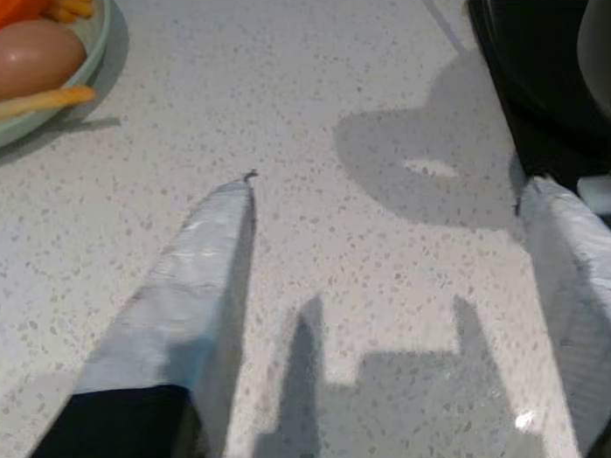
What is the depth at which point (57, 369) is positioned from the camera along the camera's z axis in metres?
0.25

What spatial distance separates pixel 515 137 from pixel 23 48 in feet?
0.93

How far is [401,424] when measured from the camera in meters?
0.24

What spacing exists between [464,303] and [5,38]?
11.02 inches

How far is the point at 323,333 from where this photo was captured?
0.27m

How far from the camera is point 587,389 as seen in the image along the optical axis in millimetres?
89

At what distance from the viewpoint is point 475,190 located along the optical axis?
318 mm

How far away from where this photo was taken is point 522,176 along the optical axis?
325 mm

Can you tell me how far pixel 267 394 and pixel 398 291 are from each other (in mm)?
82

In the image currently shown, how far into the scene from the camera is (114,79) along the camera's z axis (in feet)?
1.17

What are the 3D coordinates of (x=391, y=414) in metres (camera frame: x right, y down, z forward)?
(0.038, 0.081, 0.245)

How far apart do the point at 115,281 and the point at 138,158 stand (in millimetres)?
78

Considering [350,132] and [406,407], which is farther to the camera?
[350,132]

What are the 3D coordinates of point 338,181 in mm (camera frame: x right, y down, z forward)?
(19, -27, 319)

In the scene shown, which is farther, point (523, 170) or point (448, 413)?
point (523, 170)

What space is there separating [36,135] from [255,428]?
210 mm

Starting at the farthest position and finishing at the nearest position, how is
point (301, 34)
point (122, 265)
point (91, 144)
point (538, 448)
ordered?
point (301, 34)
point (91, 144)
point (122, 265)
point (538, 448)

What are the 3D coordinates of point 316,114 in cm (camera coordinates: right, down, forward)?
(0.8, -7.1, 34.6)

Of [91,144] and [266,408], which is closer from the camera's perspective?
[266,408]

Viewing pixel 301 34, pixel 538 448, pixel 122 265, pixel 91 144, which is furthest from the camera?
pixel 301 34

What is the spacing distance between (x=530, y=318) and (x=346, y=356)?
0.315 feet

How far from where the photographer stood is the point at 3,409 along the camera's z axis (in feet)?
0.80

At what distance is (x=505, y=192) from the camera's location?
31.8cm
